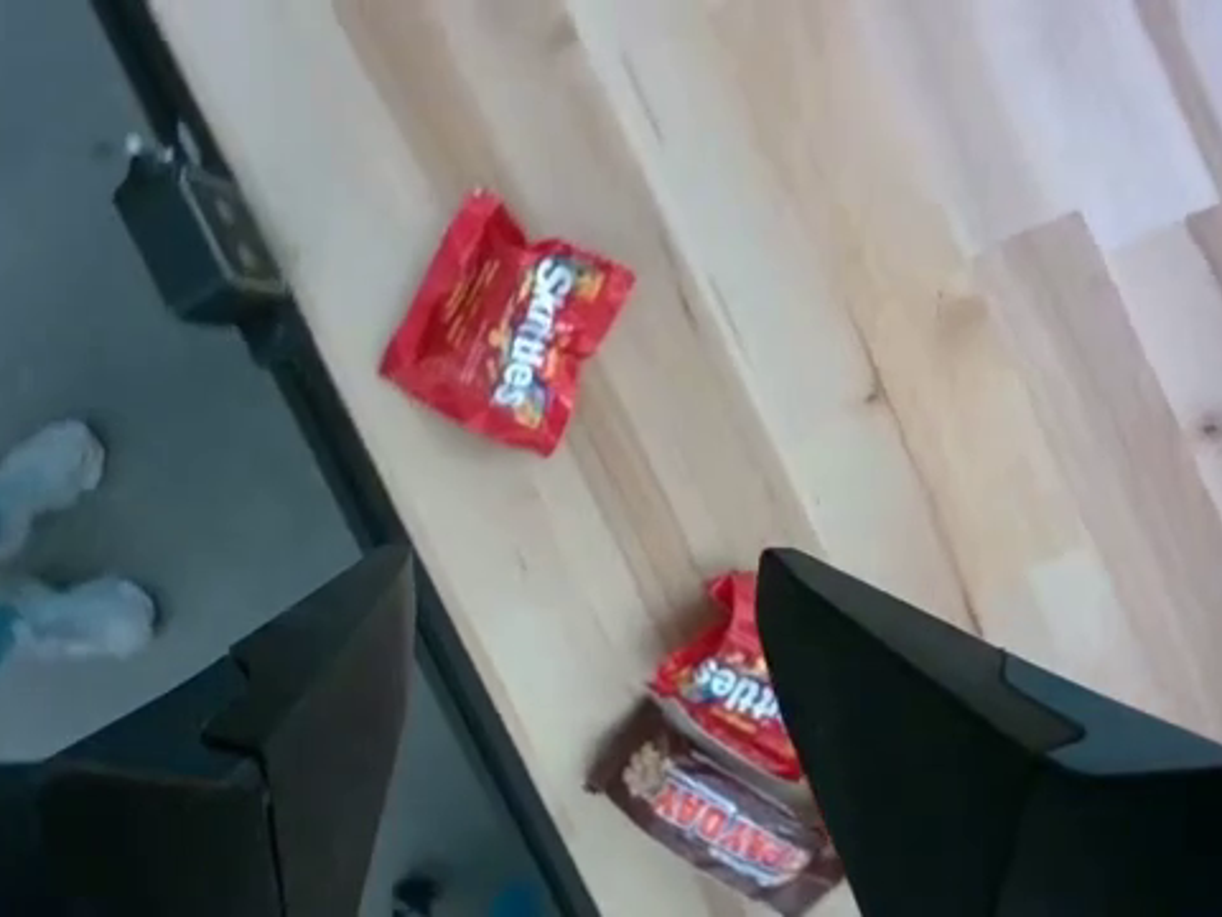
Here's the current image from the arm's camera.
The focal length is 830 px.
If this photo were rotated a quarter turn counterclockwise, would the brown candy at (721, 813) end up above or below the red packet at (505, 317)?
above
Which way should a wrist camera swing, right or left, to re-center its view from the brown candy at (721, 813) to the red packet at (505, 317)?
left
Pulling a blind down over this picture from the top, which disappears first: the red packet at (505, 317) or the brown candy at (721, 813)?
the red packet
